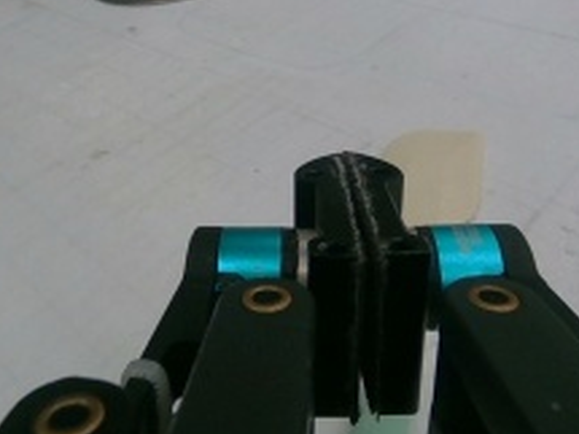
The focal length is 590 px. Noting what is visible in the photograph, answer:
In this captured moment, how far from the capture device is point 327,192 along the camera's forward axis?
86mm

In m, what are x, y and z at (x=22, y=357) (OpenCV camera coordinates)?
(-0.091, 0.047, 0.200)

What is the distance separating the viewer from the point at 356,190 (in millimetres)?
86

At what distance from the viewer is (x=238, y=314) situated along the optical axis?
0.211 ft

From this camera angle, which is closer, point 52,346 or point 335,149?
point 52,346

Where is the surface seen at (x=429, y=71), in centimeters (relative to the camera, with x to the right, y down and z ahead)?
(7.3, -7.6, 30.0)

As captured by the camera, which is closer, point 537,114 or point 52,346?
point 52,346

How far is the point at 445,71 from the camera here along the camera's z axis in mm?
298

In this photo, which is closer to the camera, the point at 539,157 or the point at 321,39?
the point at 539,157

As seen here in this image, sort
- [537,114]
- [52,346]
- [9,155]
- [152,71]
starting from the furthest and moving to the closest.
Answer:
[152,71]
[9,155]
[537,114]
[52,346]

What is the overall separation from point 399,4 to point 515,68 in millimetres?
106

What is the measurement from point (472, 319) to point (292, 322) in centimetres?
1.9

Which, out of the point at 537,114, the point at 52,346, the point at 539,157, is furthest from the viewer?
the point at 537,114

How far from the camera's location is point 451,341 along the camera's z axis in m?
0.067

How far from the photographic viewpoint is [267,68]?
32.4cm

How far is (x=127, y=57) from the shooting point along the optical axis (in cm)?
35.8

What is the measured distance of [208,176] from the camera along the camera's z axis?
0.847 ft

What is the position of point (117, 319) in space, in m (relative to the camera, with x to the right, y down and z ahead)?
(-0.060, 0.036, 0.207)

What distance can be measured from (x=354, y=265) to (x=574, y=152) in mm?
201

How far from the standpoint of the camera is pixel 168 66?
0.342 metres

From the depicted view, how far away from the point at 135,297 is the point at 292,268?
0.486 feet
